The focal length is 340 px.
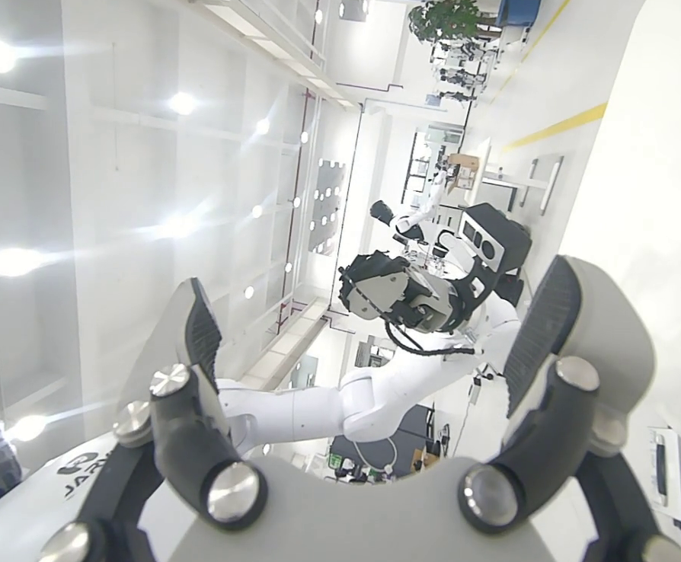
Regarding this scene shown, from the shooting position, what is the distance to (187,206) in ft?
18.468

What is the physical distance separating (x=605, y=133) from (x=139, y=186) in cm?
558.6

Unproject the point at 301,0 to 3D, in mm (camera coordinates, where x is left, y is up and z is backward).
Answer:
(747, 5483, -6238)

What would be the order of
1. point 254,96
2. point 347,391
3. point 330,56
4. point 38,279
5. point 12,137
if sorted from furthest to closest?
1. point 330,56
2. point 254,96
3. point 38,279
4. point 12,137
5. point 347,391

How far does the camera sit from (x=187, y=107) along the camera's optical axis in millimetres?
5217

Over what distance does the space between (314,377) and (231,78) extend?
6357 millimetres

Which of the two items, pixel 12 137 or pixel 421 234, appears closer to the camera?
pixel 421 234

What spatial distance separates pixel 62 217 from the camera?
4352 millimetres

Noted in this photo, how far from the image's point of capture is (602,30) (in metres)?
2.103

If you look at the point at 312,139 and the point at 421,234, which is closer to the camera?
the point at 421,234

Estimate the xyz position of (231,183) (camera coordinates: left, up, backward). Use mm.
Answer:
(1987, 1840, -6315)

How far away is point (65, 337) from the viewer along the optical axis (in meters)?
4.792

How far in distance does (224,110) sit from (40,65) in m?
2.396

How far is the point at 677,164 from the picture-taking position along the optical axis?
0.378 m

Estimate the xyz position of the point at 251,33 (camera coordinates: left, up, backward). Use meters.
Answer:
(1.428, 4.061, -5.334)

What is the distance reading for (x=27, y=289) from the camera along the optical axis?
14.940ft

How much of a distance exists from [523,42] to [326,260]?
581.8 centimetres

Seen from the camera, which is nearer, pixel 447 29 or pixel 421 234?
pixel 421 234

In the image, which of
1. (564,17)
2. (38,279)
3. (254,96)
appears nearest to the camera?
(564,17)

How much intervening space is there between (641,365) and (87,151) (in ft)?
18.094

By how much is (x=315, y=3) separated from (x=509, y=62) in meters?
4.367

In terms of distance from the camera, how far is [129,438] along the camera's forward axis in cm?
8.6

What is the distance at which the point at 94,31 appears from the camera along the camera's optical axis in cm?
403.2
